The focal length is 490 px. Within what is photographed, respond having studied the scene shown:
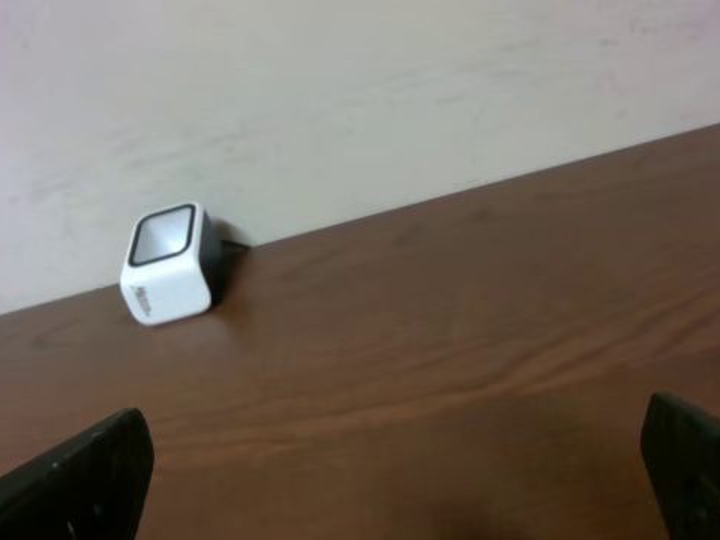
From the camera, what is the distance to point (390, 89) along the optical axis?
1.727ft

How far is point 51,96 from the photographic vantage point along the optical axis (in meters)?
0.542

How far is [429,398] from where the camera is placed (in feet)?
1.070

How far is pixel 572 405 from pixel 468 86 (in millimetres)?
369

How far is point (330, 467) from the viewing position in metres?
0.302

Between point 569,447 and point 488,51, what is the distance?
1.346ft

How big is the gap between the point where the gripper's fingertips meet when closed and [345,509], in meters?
0.206

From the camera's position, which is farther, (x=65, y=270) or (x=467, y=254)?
(x=65, y=270)

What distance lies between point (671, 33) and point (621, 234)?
256mm

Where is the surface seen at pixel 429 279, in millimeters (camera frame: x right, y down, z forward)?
(65, 9, 447)

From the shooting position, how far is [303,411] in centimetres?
35.0

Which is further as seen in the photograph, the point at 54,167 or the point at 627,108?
the point at 54,167

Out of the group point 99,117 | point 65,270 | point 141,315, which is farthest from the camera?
point 65,270

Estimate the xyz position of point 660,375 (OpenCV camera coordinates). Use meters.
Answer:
(0.183, 0.064, 0.285)

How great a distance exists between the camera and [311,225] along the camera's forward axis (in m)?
0.611

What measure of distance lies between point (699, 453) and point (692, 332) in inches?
11.10

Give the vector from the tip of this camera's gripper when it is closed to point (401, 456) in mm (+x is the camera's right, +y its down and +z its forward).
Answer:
(20, 78, 198)

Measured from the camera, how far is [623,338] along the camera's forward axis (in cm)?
31.9

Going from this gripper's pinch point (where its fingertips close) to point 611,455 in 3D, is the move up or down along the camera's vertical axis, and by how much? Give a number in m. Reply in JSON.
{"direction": "down", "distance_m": 0.065}

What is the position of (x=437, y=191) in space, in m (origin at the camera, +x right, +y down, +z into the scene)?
(0.094, -0.095, 0.587)

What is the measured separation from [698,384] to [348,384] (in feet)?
0.735

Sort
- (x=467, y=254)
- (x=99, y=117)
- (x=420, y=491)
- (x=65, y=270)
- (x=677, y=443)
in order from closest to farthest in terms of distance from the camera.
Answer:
(x=677, y=443)
(x=420, y=491)
(x=467, y=254)
(x=99, y=117)
(x=65, y=270)

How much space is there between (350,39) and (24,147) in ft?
1.281

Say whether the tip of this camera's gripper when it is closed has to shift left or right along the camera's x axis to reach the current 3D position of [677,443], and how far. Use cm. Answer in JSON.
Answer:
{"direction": "right", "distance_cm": 5.0}

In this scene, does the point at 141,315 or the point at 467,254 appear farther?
the point at 141,315

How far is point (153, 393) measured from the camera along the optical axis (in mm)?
420

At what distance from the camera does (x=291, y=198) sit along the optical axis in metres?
0.594
